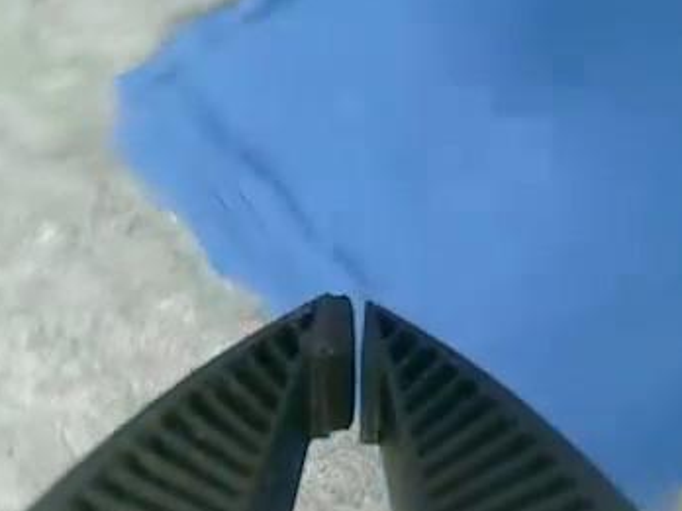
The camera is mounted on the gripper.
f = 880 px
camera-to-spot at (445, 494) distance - 10cm
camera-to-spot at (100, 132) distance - 21cm
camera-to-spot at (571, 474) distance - 10cm
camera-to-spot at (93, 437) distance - 24cm
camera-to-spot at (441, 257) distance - 22cm
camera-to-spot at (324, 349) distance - 12cm
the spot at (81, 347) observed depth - 23cm
